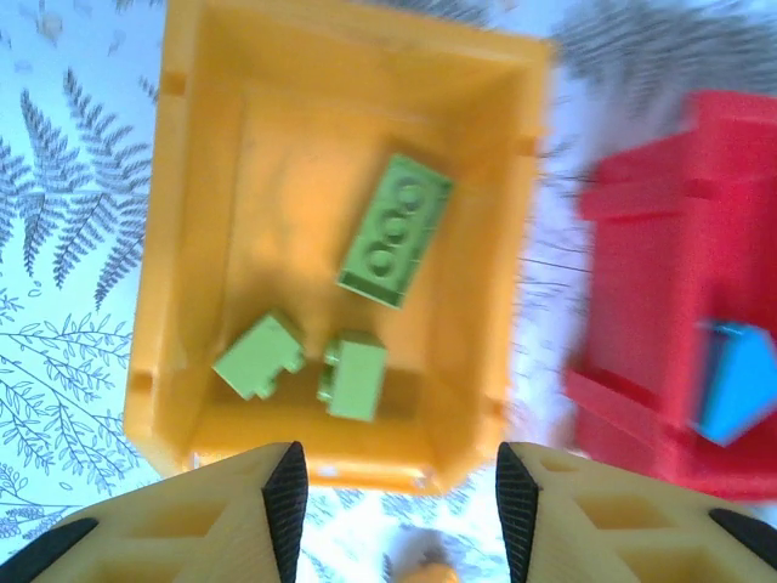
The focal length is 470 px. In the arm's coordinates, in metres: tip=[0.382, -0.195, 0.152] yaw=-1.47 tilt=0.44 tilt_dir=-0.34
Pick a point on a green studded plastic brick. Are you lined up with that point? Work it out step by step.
Green studded plastic brick: at (403, 215)
Going straight down, the gripper lands at: (351, 362)
Offset right in the image ≈ 0.027 m
Offset up in the image ≈ 0.062 m
Image right, in the arm's axes = (cos(yaw), sin(yaw)) = (cos(-1.47), sin(-1.47)) = (0.101, -0.995)
Image up, in the arm's axes = (-sin(yaw), cos(yaw)) = (0.995, 0.101)
Move = offset right · image right + offset up · image up = 0.027 · (0.101, -0.995) + 0.062 · (0.995, 0.101) = (0.064, -0.021) m
Goal = tip + move = (0.382, -0.195) + (0.064, -0.021) = (0.446, -0.216) m
Length of the move = √(0.064² + (-0.021)²) = 0.067 m
Lined up (within 0.02 m)? 0.067 ≥ 0.02, so no
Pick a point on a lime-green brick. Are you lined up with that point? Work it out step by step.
Lime-green brick: at (352, 379)
Going straight down, the gripper lands at: (351, 362)
Offset right in the image ≈ 0.000 m
Offset up in the image ≈ -0.008 m
Image right, in the arm's axes = (cos(yaw), sin(yaw)) = (cos(-1.47), sin(-1.47)) = (0.101, -0.995)
Image up, in the arm's axes = (-sin(yaw), cos(yaw)) = (0.995, 0.101)
Move = offset right · image right + offset up · image up = 0.000 · (0.101, -0.995) + (-0.008) · (0.995, 0.101) = (-0.008, -0.001) m
Goal = tip + move = (0.382, -0.195) + (-0.008, -0.001) = (0.374, -0.196) m
Length of the move = √((-0.008)² + (-0.001)²) = 0.008 m
Lined up (within 0.02 m)? 0.008 < 0.02, so yes
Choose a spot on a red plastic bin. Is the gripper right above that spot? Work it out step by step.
Red plastic bin: at (681, 207)
Going straight down, the gripper lands at: (351, 362)
Offset right in the image ≈ 0.113 m
Offset up in the image ≈ 0.058 m
Image right, in the arm's axes = (cos(yaw), sin(yaw)) = (cos(-1.47), sin(-1.47)) = (0.101, -0.995)
Image up, in the arm's axes = (-sin(yaw), cos(yaw)) = (0.995, 0.101)
Move = offset right · image right + offset up · image up = 0.113 · (0.101, -0.995) + 0.058 · (0.995, 0.101) = (0.069, -0.107) m
Goal = tip + move = (0.382, -0.195) + (0.069, -0.107) = (0.451, -0.302) m
Length of the move = √(0.069² + (-0.107)²) = 0.127 m
Lined up (within 0.02 m)? 0.127 ≥ 0.02, so no
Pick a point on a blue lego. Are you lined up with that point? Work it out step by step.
Blue lego: at (741, 395)
Going straight down, the gripper lands at: (351, 362)
Offset right in the image ≈ 0.187 m
Offset up in the image ≈ -0.027 m
Image right, in the arm's axes = (cos(yaw), sin(yaw)) = (cos(-1.47), sin(-1.47)) = (0.101, -0.995)
Image up, in the arm's axes = (-sin(yaw), cos(yaw)) = (0.995, 0.101)
Move = offset right · image right + offset up · image up = 0.187 · (0.101, -0.995) + (-0.027) · (0.995, 0.101) = (-0.008, -0.189) m
Goal = tip + move = (0.382, -0.195) + (-0.008, -0.189) = (0.374, -0.384) m
Length of the move = √((-0.008)² + (-0.189)²) = 0.189 m
Lined up (within 0.02 m)? 0.189 ≥ 0.02, so no
